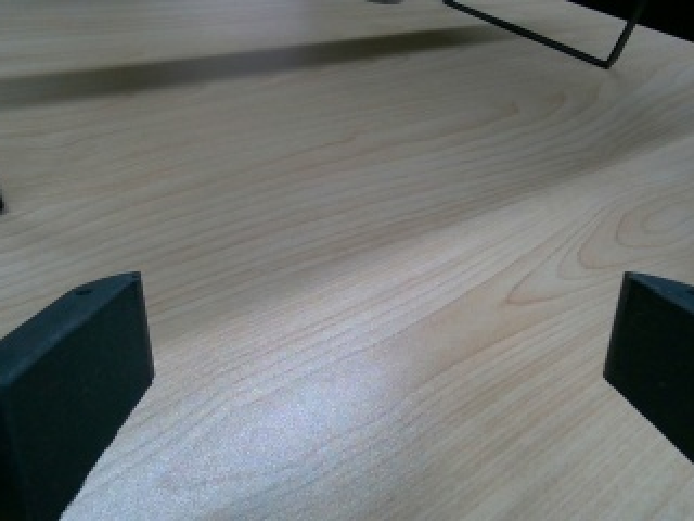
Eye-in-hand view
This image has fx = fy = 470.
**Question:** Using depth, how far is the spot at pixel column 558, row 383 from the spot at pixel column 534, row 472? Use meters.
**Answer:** around 0.037 meters

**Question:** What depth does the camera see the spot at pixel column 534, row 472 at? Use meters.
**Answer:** around 0.130 meters

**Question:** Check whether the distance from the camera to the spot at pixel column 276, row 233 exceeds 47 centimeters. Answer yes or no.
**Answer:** no

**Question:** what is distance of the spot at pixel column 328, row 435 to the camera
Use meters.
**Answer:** around 0.128 meters

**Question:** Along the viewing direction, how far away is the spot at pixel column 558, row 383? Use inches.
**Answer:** around 6.2 inches

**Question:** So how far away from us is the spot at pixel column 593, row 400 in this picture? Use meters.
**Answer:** around 0.154 meters

